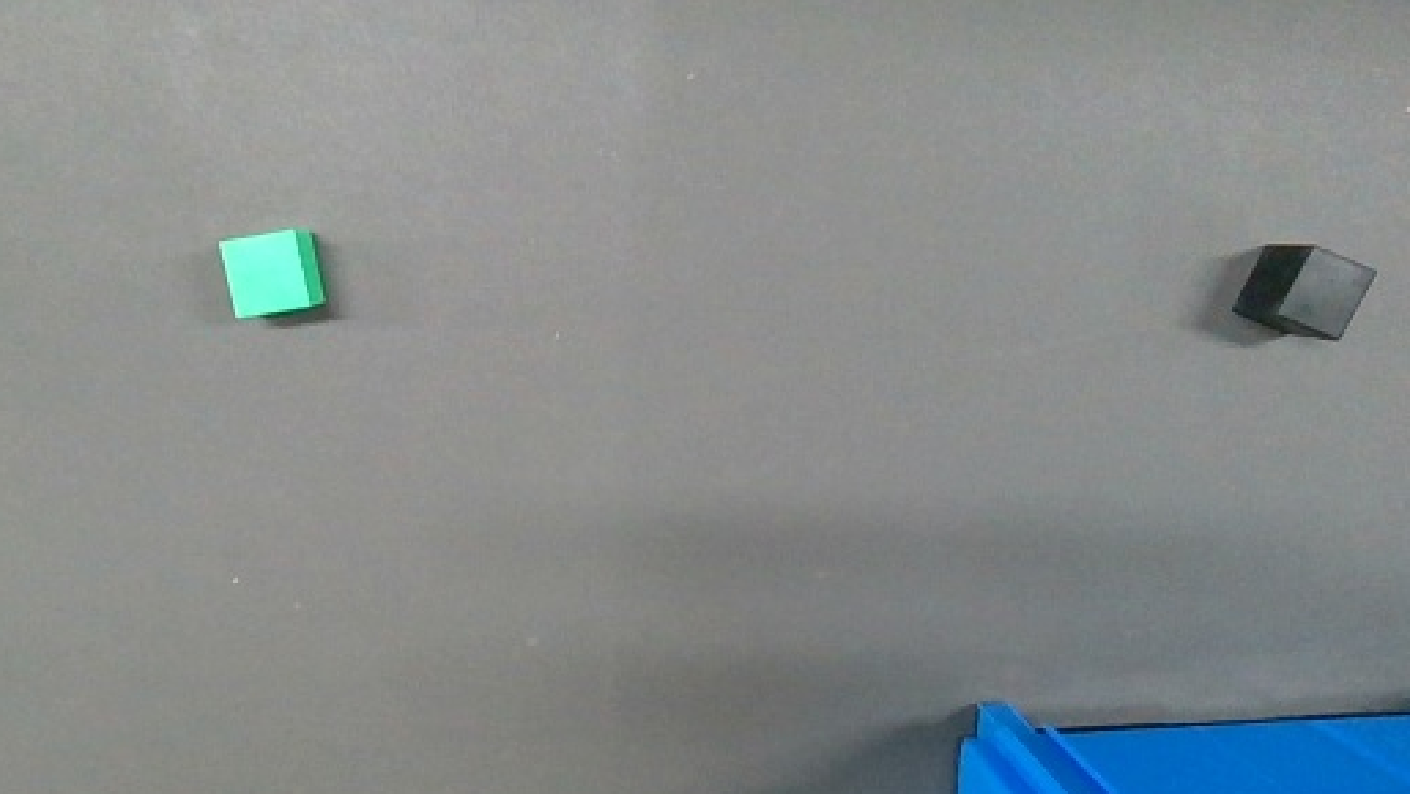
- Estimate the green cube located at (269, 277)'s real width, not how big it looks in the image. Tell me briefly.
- The green cube located at (269, 277): about 0.045 m.
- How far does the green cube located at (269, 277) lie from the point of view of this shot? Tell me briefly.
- Close to 0.485 m.
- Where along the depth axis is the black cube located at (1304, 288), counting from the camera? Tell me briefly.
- Around 0.497 m.
